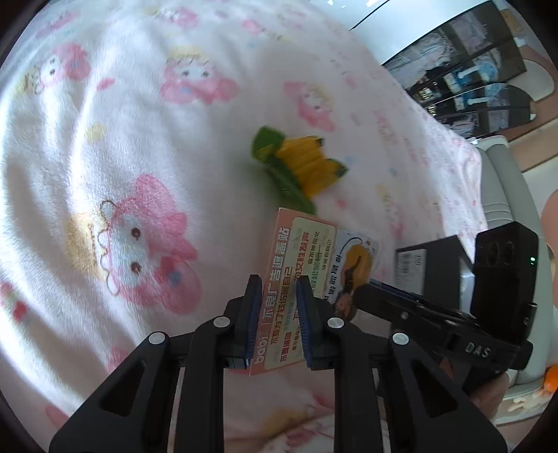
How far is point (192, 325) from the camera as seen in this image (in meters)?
0.12

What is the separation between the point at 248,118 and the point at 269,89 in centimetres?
6.8

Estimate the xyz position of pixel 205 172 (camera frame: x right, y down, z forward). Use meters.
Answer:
(-0.051, -0.039, 0.145)

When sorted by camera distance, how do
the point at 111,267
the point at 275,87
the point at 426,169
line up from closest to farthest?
the point at 111,267 < the point at 275,87 < the point at 426,169

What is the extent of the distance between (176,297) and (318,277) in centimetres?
9.2

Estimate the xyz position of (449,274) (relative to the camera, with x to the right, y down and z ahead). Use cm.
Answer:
(22.4, 6.1, 20.9)

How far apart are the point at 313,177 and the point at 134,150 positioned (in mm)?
158

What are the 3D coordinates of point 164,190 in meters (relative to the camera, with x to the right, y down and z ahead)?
(-0.074, -0.025, 0.125)

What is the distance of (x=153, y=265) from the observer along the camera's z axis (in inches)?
4.46

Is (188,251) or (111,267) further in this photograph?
(188,251)

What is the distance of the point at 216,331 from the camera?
0.227 feet

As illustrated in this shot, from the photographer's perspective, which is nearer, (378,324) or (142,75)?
(142,75)

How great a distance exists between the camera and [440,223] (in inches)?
19.36

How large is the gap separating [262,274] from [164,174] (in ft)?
0.33

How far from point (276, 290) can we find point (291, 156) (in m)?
0.12

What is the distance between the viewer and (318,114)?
0.25 meters

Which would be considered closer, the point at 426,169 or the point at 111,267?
the point at 111,267

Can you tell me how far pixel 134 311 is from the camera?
9.9 cm

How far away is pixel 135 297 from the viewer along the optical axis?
102mm

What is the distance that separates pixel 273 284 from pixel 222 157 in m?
0.10

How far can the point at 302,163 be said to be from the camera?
0.19 metres

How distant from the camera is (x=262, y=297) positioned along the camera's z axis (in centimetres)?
11.0

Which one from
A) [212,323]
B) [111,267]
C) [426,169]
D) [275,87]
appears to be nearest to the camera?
[212,323]
